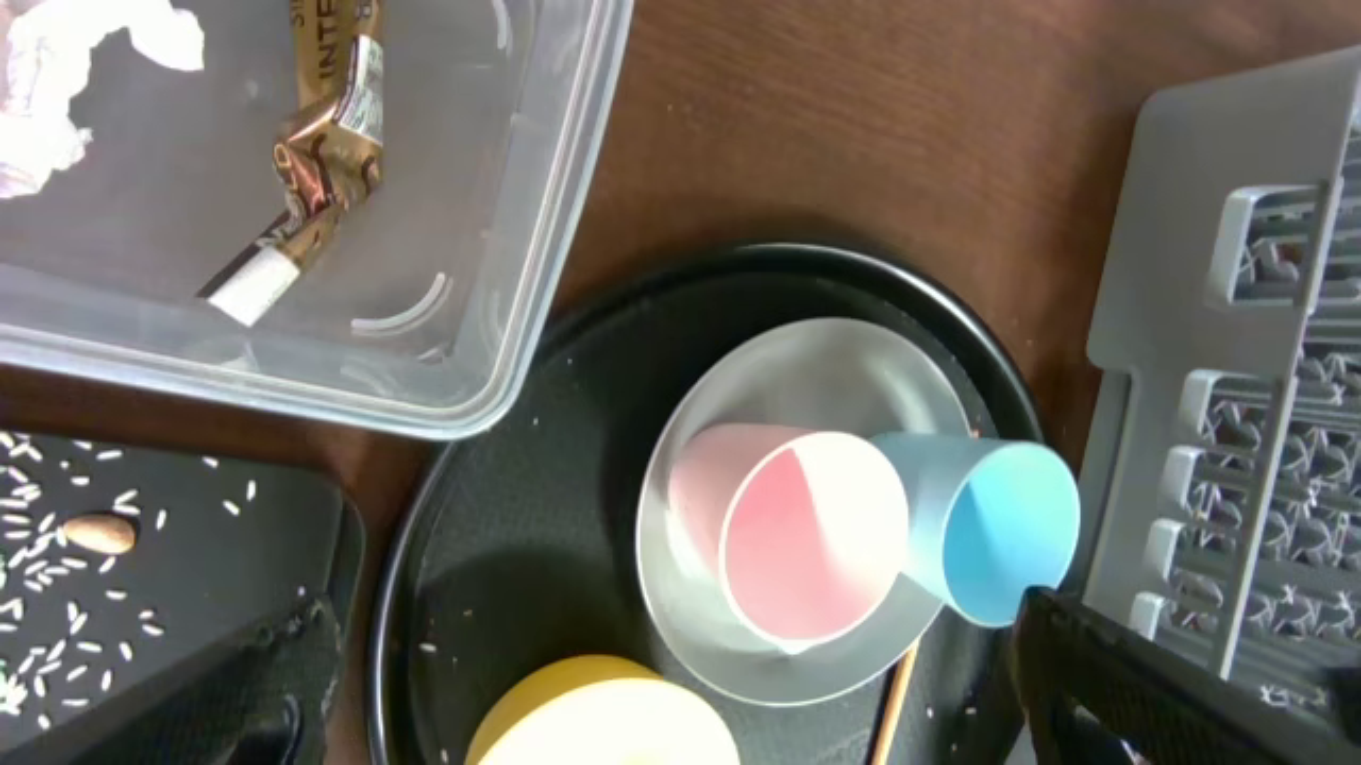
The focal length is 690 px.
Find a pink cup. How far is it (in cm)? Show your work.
Position in the image: (815, 521)
Edges: (711, 570), (890, 461)
Span in the image = sqrt((890 - 711)^2 + (570 - 461)^2) = 210 px
True span: about 7.7 cm
Distance from the camera = focal length * true span / span in the image = 690 * 7.7 / 210 = 25.3 cm
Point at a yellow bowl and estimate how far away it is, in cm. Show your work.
Position in the image: (592, 710)
Edges: (492, 709), (713, 709)
Span in the image = 713 - 492 = 221 px
True span: about 9.1 cm
Distance from the camera = focal length * true span / span in the image = 690 * 9.1 / 221 = 28.4 cm
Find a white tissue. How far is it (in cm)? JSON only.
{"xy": [58, 49], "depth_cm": 19.0}
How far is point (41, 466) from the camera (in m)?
0.23
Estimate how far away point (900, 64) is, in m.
0.35
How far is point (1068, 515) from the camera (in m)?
0.29
